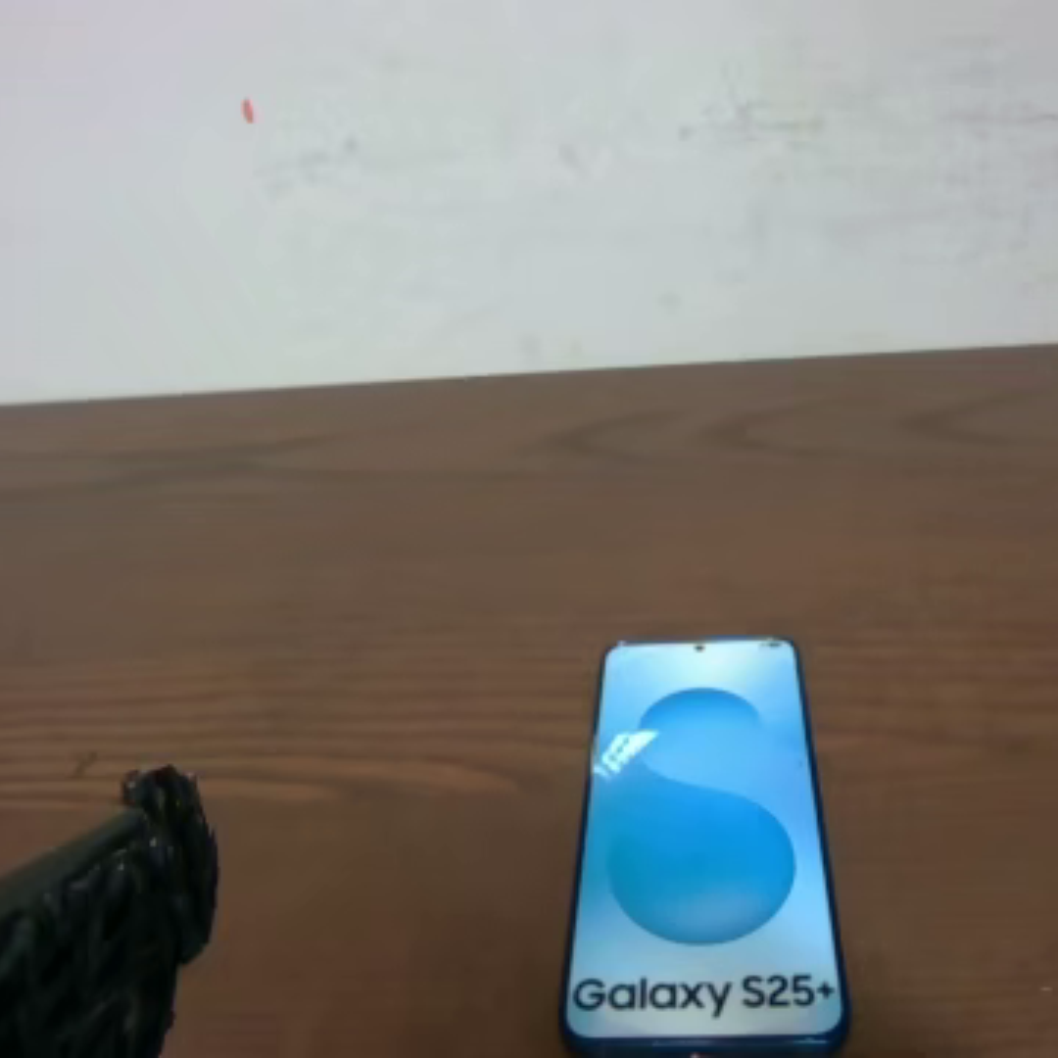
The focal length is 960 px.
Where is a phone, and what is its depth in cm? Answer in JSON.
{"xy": [700, 971], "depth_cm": 25.1}
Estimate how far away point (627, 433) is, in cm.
53.3
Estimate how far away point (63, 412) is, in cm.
58.9
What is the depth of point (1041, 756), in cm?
32.0
